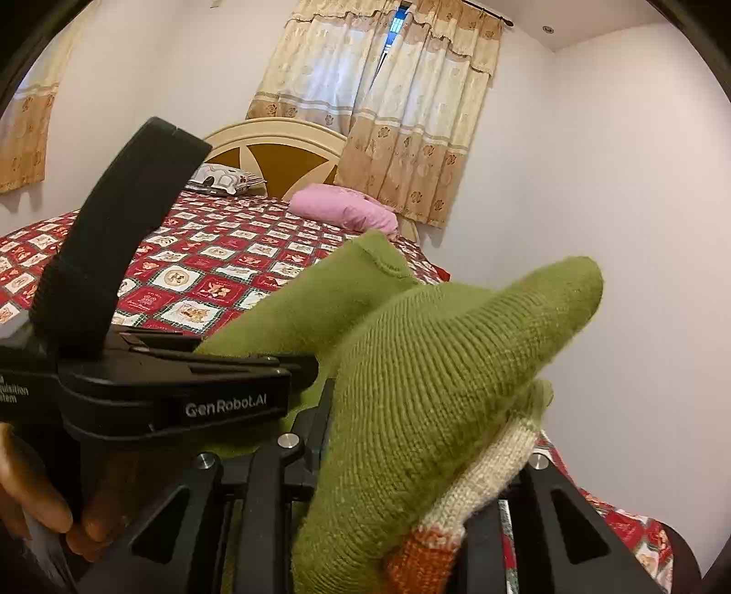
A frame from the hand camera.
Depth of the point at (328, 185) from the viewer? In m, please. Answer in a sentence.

The point at (328, 185) appears at a camera distance of 1.54 meters.

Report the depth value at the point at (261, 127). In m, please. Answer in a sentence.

The point at (261, 127) appears at a camera distance of 1.41 meters.

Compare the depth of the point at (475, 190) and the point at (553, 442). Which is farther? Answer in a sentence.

In terms of distance to the camera, between the point at (475, 190) and the point at (553, 442) the larger belongs to the point at (475, 190).

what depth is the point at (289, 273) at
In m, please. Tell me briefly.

The point at (289, 273) sits 0.62 meters from the camera.

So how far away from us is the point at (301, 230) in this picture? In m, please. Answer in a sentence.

By my estimate, the point at (301, 230) is 1.03 meters from the camera.

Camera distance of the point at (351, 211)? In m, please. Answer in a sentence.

The camera's distance to the point at (351, 211) comes out to 1.25 meters.

